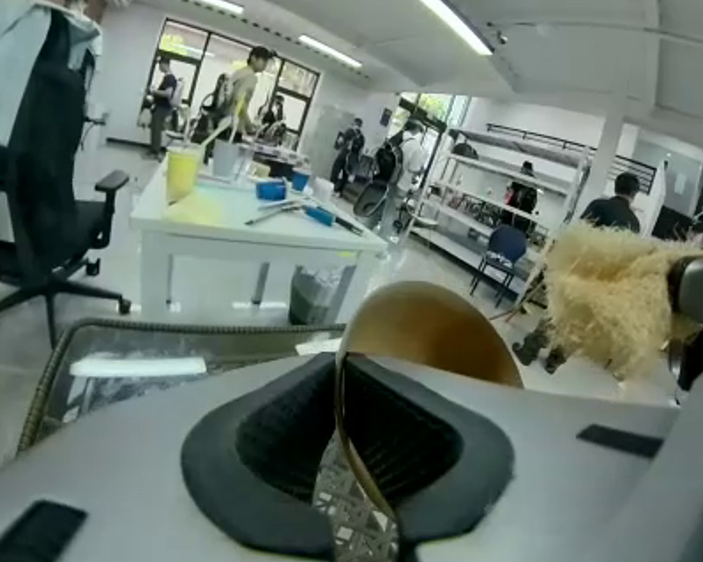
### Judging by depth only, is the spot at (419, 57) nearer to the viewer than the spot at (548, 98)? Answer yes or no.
No.

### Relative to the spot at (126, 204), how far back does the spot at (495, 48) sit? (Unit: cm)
39 cm.

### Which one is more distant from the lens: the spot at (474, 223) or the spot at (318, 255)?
The spot at (474, 223).

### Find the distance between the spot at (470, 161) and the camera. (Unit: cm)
333 cm.

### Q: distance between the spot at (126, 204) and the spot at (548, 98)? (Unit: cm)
526 cm.

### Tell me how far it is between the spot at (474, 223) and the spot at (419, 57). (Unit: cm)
280 cm.

